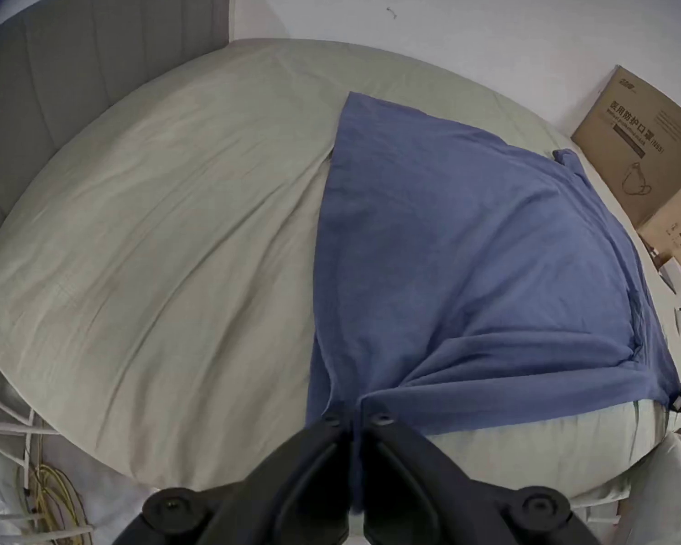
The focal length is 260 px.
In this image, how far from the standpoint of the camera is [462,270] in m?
0.195

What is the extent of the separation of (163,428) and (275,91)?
44.9cm

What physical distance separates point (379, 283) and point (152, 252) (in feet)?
0.579

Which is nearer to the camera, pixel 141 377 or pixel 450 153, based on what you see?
pixel 141 377

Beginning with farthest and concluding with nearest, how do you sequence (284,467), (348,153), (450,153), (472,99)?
(472,99), (450,153), (348,153), (284,467)

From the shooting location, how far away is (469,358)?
15.8 centimetres

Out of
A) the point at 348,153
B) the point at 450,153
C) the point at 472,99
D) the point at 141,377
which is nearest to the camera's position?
the point at 141,377

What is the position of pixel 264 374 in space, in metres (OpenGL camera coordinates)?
(-0.045, -0.058, -0.139)

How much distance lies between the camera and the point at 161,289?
0.511 ft

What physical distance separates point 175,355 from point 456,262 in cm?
21.5

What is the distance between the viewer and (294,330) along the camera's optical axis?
0.155 metres

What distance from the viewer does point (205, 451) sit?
109 mm

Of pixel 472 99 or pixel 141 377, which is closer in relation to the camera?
pixel 141 377

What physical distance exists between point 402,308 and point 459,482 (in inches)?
4.93

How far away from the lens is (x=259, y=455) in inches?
4.47

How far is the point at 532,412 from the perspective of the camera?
0.137m

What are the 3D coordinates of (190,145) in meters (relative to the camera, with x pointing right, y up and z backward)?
(-0.174, 0.151, -0.250)

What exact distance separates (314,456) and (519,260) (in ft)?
0.799

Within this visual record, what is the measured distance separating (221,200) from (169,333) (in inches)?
4.65

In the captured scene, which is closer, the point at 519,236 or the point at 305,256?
the point at 305,256

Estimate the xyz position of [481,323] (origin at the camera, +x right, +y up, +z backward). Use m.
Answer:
(0.105, -0.036, -0.171)

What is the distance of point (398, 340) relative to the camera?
0.156 meters

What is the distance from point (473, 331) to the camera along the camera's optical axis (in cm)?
16.8
